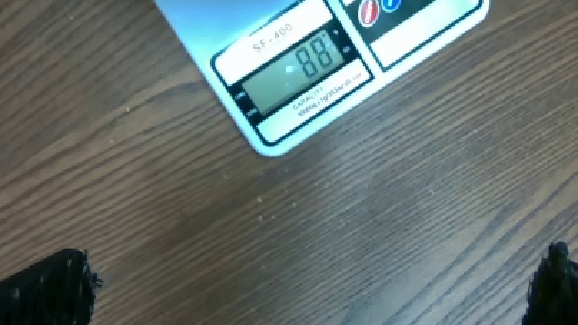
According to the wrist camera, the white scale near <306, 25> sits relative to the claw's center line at 0.7 cm up.
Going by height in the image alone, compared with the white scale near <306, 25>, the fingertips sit lower.
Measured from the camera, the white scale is 24.2 cm away.
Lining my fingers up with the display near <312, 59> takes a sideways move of 0.3 cm to the left.
